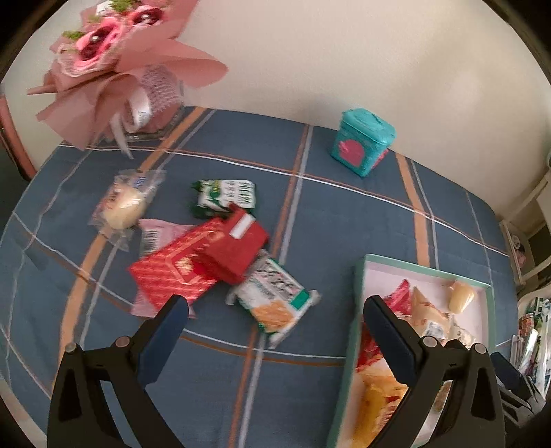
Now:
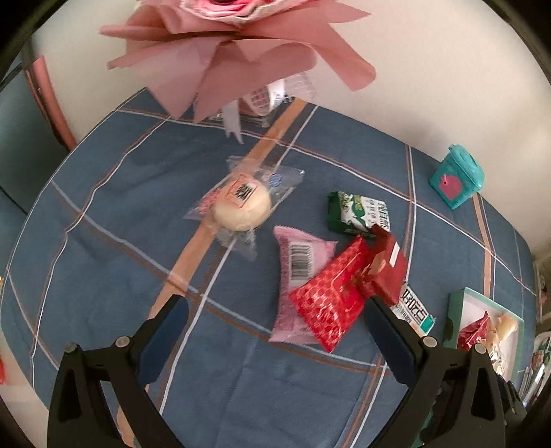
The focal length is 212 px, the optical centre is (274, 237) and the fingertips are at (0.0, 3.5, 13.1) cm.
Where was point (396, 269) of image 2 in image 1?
[244, 242]
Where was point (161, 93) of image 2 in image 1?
[65, 134]
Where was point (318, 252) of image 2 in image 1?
[165, 235]
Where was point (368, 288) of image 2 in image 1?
[207, 263]
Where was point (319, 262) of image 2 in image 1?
[163, 243]
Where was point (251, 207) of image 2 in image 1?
[119, 207]
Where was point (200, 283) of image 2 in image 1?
[96, 274]
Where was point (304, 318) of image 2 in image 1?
[142, 289]
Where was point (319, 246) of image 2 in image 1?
[168, 230]
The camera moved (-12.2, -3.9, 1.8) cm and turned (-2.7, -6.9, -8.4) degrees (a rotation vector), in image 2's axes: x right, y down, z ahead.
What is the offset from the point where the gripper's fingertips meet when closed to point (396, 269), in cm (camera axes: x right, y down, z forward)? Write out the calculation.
Match in image 1: (244, 242)
Lens distortion: too large to triangulate
Estimated depth: about 17.7 cm
Right of the camera: about 11.6 cm
Down from the camera: about 3.1 cm
Offset = (right, down, depth) - fingertips = (11.6, 3.1, 17.7) - (0.0, 3.5, 13.1) = (11.6, -0.4, 4.6) cm
Between the fingers? no
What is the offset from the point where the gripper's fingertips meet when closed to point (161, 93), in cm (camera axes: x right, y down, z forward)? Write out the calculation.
Match in image 1: (65, 134)
Lens distortion: too large to triangulate
Estimated depth: about 15.2 cm
Right of the camera: about -11.3 cm
Down from the camera: about -14.3 cm
Offset = (right, down, depth) - fingertips = (-11.3, -14.3, 15.2) - (0.0, 3.5, 13.1) = (-11.3, -17.8, 2.1) cm
Between the fingers? no
